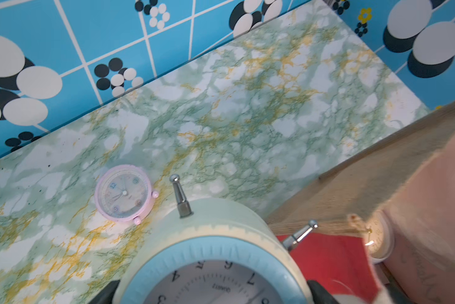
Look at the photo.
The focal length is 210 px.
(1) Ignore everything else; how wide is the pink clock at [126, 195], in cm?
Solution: 9.0 centimetres
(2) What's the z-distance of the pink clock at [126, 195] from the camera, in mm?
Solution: 324 millimetres
